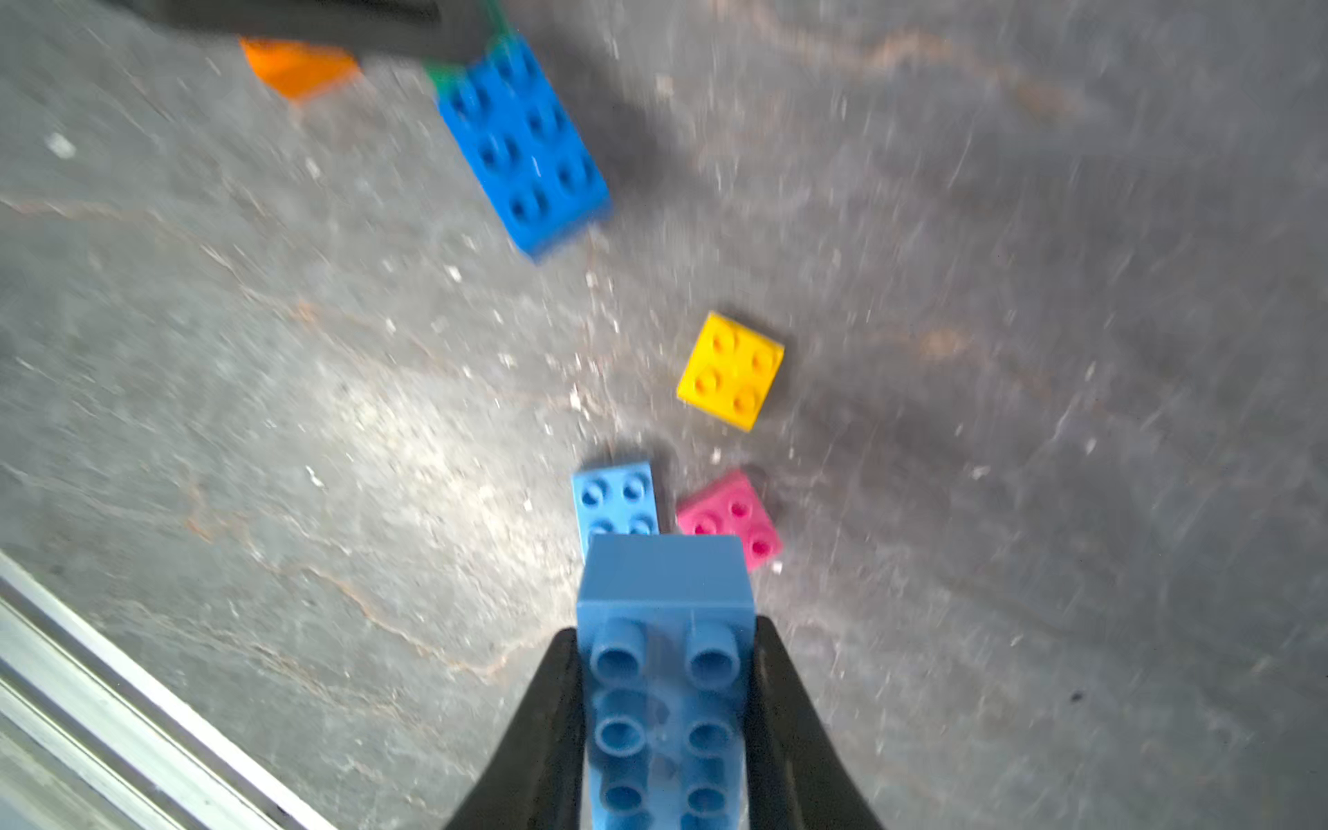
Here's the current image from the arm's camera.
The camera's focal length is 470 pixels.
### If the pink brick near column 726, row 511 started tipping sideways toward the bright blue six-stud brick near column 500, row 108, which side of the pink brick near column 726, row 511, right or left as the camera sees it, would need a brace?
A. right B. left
B

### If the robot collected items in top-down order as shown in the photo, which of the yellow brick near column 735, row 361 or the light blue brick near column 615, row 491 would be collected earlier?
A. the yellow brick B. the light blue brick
A

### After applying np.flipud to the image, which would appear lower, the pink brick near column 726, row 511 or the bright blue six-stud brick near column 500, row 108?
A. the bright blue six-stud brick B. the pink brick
A

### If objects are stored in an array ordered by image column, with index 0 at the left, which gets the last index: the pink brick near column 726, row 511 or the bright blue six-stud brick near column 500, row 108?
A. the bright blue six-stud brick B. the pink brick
B

